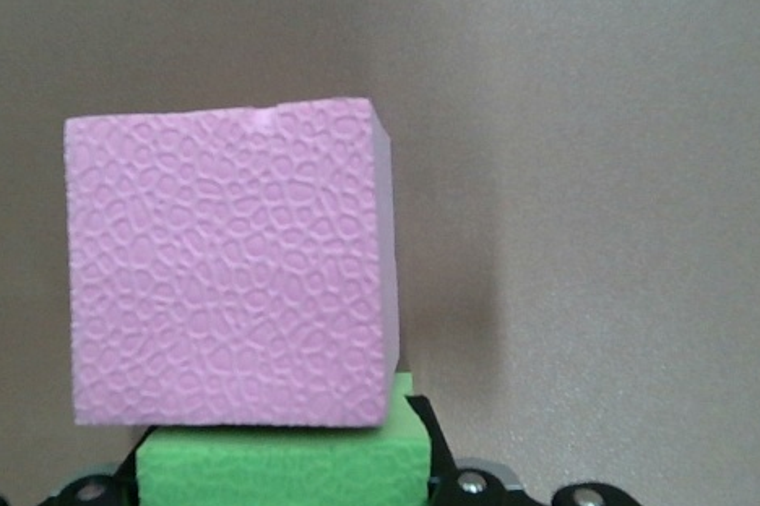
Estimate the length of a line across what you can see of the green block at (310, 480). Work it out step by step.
Actual size ≈ 5.5 cm
Edge pixels: (140, 490), (427, 474)
Apparent size = √((427 − 140)² + (490 − 474)²) = 287 px
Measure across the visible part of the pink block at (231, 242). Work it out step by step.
Actual size ≈ 5.8 cm
Edge pixels: (227, 111), (238, 424)
Apparent size = √((238 − 227)² + (424 − 111)²) = 313 px
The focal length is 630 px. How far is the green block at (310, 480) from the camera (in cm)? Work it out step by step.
Depth = focal length × actual size ÷ apparent size = 630 × 5.5 ÷ 287 = 12.1 cm
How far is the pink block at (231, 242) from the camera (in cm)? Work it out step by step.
Depth = focal length × actual size ÷ apparent size = 630 × 5.8 ÷ 313 = 11.7 cm
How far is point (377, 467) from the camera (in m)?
0.119
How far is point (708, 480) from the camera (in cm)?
16.3
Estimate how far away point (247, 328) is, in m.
0.115
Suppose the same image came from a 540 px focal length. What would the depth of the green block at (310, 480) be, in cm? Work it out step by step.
Depth = focal length × actual size ÷ apparent size = 540 × 5.5 ÷ 287 = 10.3 cm
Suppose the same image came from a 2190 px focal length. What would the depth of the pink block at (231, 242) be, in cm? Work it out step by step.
Depth = focal length × actual size ÷ apparent size = 2190 × 5.8 ÷ 313 = 40.6 cm
